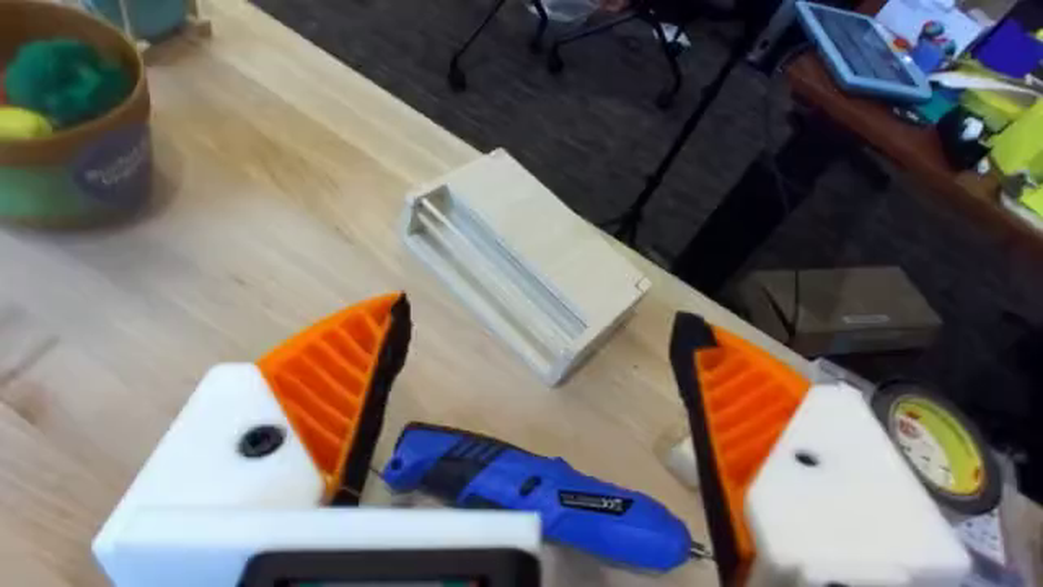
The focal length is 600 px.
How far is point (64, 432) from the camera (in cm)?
35.1
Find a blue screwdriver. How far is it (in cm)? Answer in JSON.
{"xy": [538, 489], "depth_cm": 37.3}
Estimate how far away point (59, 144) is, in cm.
35.4
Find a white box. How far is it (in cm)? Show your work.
Position in the image: (522, 278)
Edge pixels: (437, 180), (606, 337)
Span in the image = sqrt((606 - 437)^2 + (337 - 180)^2) = 231 px
Actual span: about 18.5 cm
Distance = focal length * actual span / span in the image = 600 * 18.5 / 231 = 48.1 cm
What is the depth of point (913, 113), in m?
1.222
